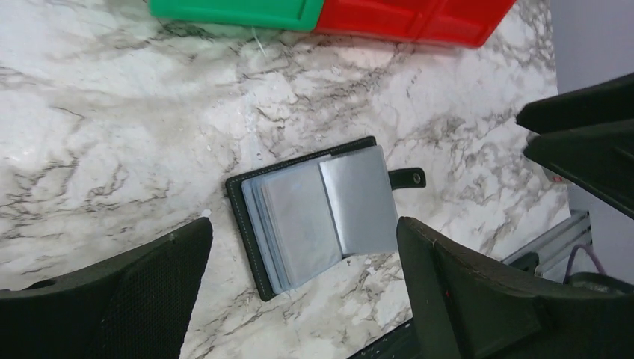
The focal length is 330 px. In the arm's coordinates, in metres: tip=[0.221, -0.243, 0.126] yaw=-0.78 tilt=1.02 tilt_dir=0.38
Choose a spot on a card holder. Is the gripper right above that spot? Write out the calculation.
Card holder: pixel (408, 177)
Where the gripper would land: (224, 210)
Offset right in the picture ≈ 0.174 m
Offset up in the picture ≈ 0.027 m
Picture right, in the arm's axes = (cos(yaw), sin(yaw)) = (cos(-0.78), sin(-0.78)) = (0.711, -0.703)
Picture up, in the arm's axes = (-sin(yaw), cos(yaw)) = (0.703, 0.711)
Move = offset right × picture right + offset up × picture up = 0.174 × (0.711, -0.703) + 0.027 × (0.703, 0.711) = (0.143, -0.103) m
Target = tip + move = (0.221, -0.243) + (0.143, -0.103) = (0.364, -0.346) m
Length of the move = √(0.143² + (-0.103)²) = 0.176 m
Lined up (within 0.02 m)? 0.176 ≥ 0.02, so no
